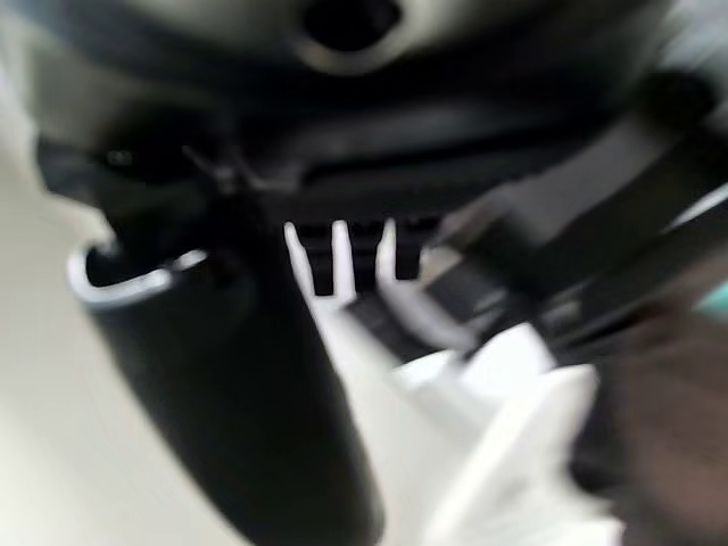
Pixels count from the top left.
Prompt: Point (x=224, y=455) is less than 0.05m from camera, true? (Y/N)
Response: N

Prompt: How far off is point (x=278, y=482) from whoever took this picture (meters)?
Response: 0.096m

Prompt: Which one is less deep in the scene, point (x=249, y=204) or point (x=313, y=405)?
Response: Point (x=249, y=204)

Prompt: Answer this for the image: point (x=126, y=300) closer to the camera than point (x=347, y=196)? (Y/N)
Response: N

